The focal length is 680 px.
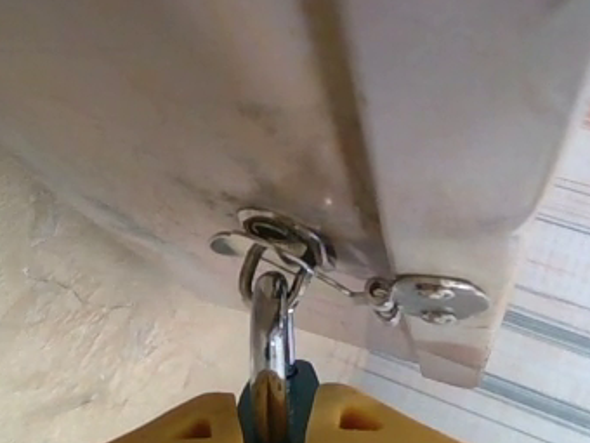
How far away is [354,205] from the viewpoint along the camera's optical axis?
74 millimetres

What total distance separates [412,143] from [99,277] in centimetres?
14.0

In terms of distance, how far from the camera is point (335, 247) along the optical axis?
89 millimetres

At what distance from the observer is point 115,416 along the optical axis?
0.708 ft

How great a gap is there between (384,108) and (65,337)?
144mm

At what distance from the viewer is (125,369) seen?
21.3cm

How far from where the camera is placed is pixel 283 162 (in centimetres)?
7.1

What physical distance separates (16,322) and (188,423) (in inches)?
3.47

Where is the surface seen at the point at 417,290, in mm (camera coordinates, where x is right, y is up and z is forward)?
(17, -9, 95)

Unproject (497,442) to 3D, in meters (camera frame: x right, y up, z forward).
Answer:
(0.204, -0.222, 0.709)

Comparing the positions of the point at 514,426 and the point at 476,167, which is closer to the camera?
the point at 476,167

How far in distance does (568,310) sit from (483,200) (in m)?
0.690

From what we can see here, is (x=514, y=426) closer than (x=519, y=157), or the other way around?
(x=519, y=157)

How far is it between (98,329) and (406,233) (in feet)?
0.443

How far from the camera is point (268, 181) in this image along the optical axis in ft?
0.254

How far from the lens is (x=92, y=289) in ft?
0.590

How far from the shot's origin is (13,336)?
0.509ft

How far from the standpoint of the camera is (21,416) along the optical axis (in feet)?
0.554

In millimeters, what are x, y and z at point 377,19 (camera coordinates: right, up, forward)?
(6, 14, 46)
